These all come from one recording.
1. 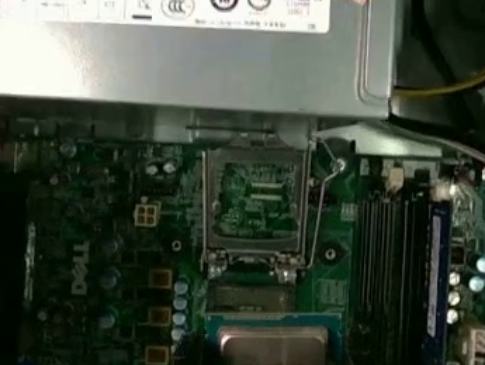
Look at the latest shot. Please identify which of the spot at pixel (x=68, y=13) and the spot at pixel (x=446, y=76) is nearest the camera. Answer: the spot at pixel (x=68, y=13)
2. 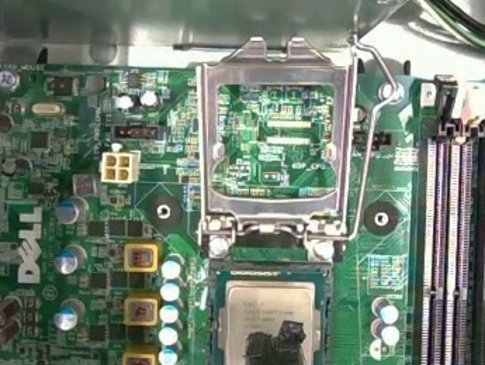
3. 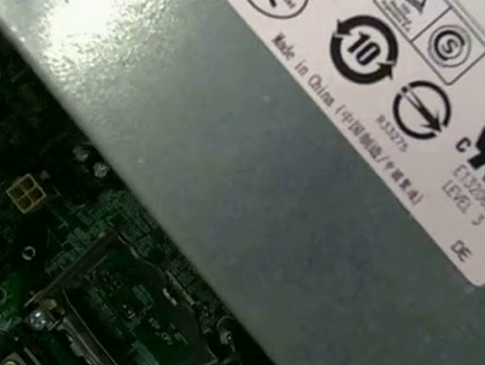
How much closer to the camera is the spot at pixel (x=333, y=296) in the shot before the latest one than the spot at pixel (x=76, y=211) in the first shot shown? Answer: 3.0 inches
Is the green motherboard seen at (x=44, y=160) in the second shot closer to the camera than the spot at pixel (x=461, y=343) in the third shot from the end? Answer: yes
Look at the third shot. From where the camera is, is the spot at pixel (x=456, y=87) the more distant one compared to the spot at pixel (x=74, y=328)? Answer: no
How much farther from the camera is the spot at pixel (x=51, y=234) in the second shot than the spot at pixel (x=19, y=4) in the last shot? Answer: 5.6 inches
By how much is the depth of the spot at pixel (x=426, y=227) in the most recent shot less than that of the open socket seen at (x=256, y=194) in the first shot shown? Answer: 8.6 inches
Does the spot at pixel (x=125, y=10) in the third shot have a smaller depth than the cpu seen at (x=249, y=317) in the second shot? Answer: yes
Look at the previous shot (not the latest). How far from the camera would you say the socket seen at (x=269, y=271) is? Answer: 7.6 inches
